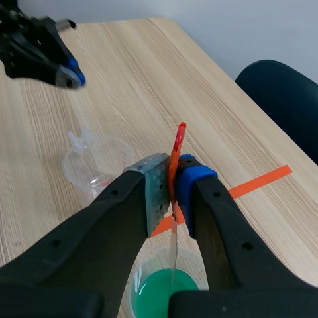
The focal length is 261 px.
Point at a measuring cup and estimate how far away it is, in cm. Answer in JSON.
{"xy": [95, 163], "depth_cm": 43.3}
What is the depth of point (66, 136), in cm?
48.0
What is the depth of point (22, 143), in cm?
45.6
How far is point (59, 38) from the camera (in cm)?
33.0
